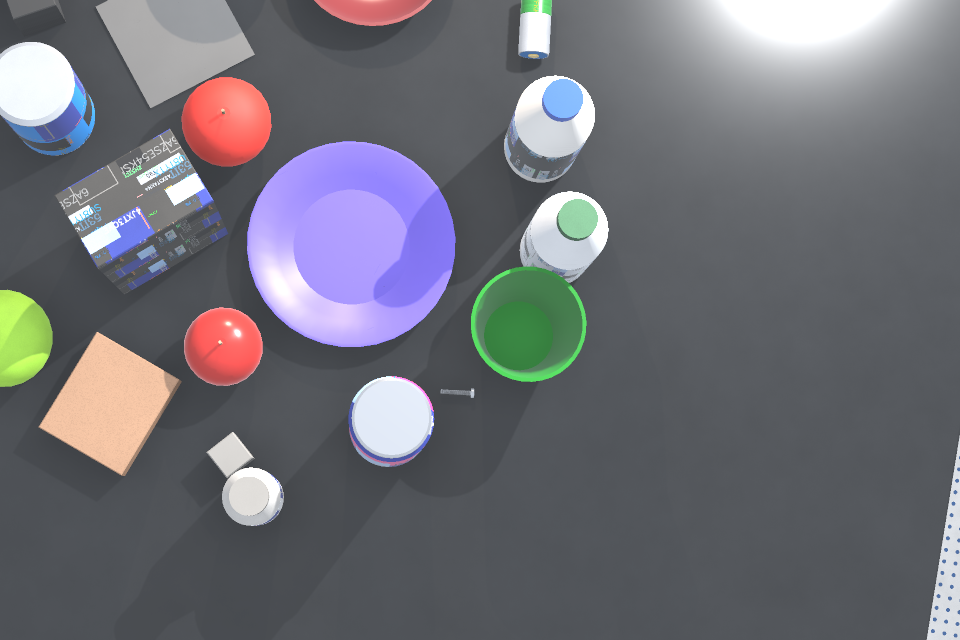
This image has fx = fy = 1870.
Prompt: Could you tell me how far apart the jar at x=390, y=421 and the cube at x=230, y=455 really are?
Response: 0.6 feet.

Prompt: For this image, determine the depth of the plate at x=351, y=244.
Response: 5.1 feet.

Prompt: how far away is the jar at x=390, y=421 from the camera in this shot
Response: 4.6 feet.

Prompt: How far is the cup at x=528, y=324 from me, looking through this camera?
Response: 5.1 feet.

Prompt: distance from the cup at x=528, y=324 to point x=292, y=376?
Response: 0.7 feet.

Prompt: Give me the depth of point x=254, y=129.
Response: 4.9 feet.

